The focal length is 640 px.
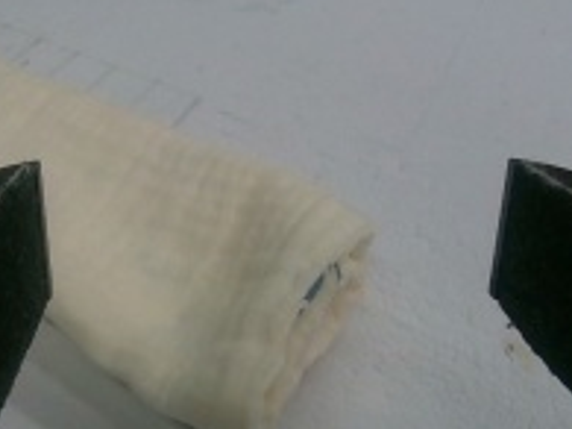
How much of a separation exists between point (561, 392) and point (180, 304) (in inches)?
3.87

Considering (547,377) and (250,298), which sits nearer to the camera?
(250,298)

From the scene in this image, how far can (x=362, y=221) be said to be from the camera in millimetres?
166

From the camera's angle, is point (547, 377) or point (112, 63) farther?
point (112, 63)

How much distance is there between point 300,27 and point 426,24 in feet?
0.180

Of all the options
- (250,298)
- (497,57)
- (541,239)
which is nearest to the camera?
(541,239)

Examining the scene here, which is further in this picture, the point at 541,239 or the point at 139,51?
the point at 139,51

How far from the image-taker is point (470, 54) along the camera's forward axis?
0.268 meters

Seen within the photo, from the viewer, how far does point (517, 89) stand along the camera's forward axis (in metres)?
0.255

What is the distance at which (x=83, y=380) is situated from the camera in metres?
0.160

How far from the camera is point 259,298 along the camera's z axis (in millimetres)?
146

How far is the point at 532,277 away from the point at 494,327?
0.089m

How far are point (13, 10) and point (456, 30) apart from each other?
0.635ft

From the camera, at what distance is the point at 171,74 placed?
9.59 inches

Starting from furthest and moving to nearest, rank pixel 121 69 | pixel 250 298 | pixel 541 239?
pixel 121 69 → pixel 250 298 → pixel 541 239

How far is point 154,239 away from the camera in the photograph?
0.564 ft

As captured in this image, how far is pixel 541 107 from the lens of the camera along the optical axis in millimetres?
248

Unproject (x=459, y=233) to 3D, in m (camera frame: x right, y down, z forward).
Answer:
(0.052, 0.005, 0.203)

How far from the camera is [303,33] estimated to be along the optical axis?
26.9 cm

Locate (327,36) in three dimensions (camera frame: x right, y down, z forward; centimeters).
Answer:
(1.7, -7.5, 26.8)

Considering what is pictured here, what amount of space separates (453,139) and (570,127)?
45 mm

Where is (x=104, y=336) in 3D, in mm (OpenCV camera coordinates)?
(-44, 29, 150)

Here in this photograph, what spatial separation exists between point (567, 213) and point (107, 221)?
0.396 feet
